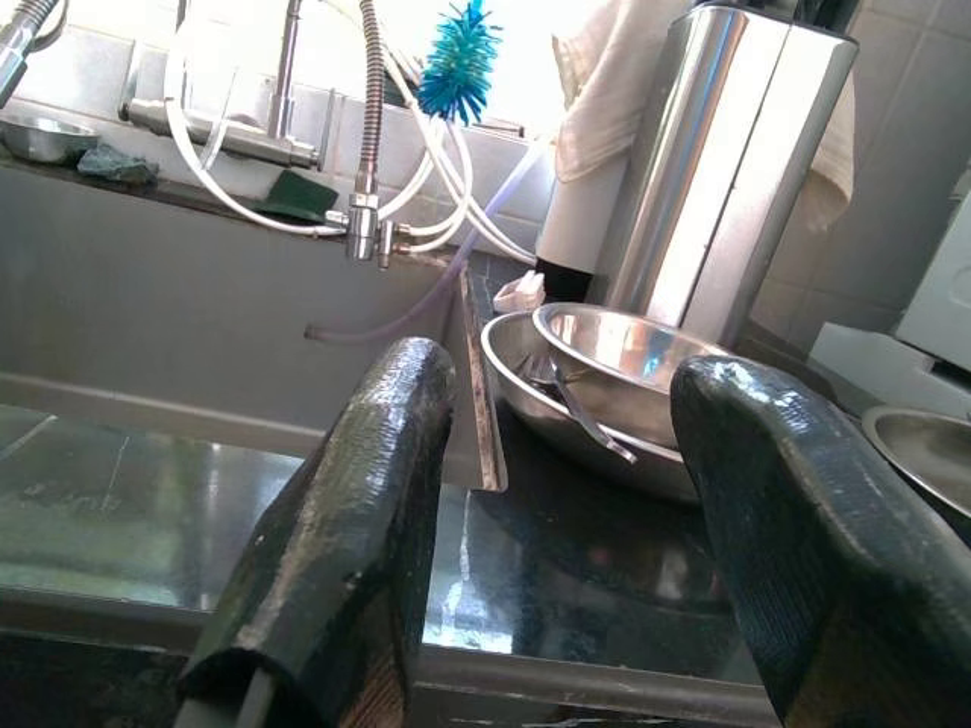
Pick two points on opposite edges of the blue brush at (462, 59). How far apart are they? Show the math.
Real size: about 4.7 cm
Edges: (433, 50), (490, 68)
Apparent size = sqrt((490 - 433)^2 + (68 - 50)^2) = 60 px
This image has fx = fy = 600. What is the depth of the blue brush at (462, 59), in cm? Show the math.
Depth = focal length * real size / apparent size = 600 * 4.7 / 60 = 47.0 cm
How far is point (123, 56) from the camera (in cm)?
59.1
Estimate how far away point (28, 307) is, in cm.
60.3
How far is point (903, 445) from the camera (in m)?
0.338
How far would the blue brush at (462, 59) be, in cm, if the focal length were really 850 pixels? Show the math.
Depth = focal length * real size / apparent size = 850 * 4.7 / 60 = 66.6 cm
